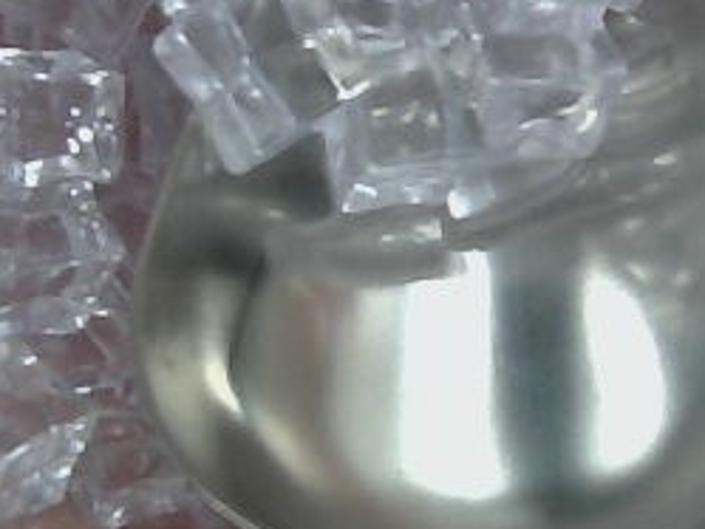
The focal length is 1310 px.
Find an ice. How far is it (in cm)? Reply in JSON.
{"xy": [49, 106], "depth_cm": 21.9}
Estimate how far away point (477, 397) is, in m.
0.137
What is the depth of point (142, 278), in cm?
15.7
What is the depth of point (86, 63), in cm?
21.4
